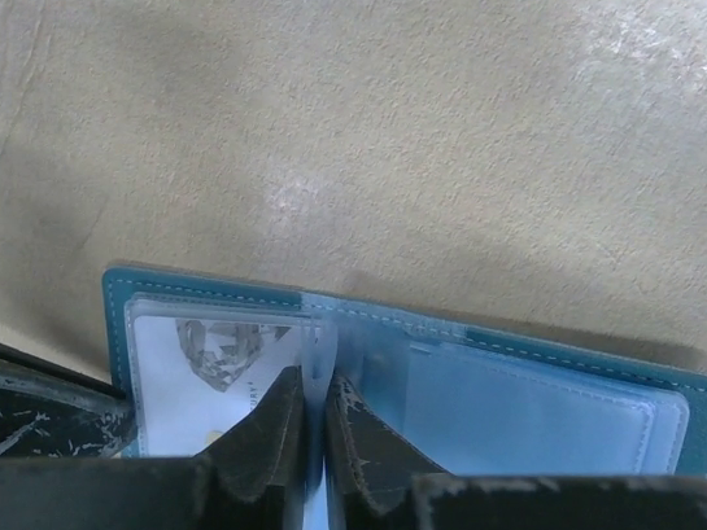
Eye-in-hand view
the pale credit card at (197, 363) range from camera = 6 in
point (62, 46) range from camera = 5 in
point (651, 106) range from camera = 5 in
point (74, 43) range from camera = 5 in
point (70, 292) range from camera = 6 in
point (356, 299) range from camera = 6 in
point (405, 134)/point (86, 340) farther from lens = point (86, 340)
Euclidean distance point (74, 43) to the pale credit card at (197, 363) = 3 in
